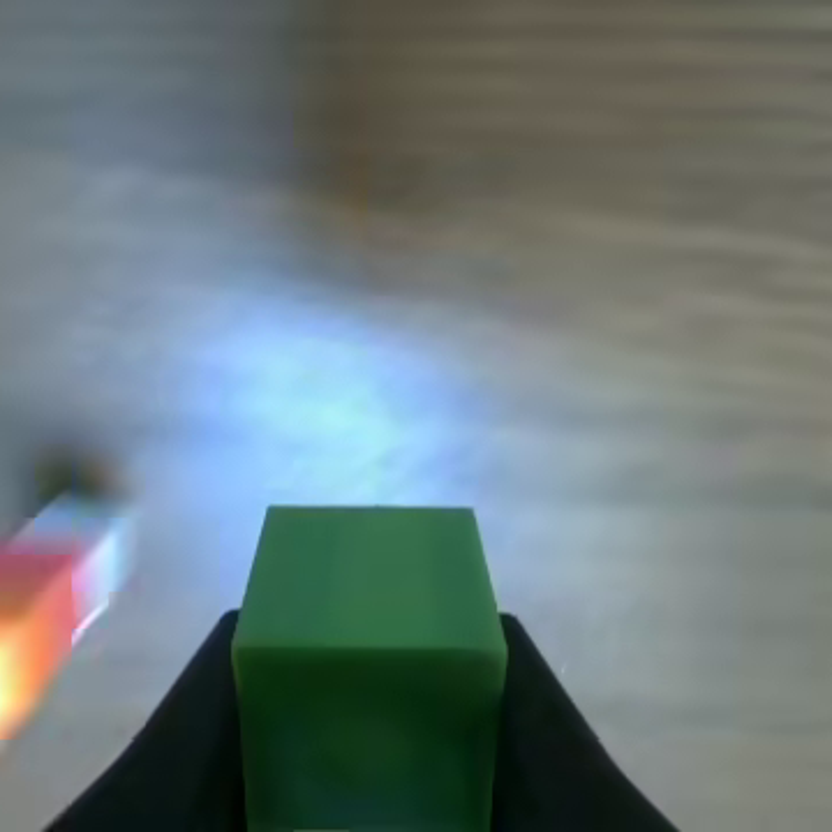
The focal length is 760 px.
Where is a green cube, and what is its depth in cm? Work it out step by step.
Pixel: (370, 645)
Edges: (234, 669), (504, 669)
Span in the image = 504 - 234 = 270 px
True span ≈ 2.8 cm
Distance from the camera = focal length × true span / span in the image = 760 × 2.8 / 270 = 7.9 cm
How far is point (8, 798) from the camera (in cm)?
28.2
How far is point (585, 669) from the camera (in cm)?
26.4
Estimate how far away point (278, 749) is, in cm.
8.0
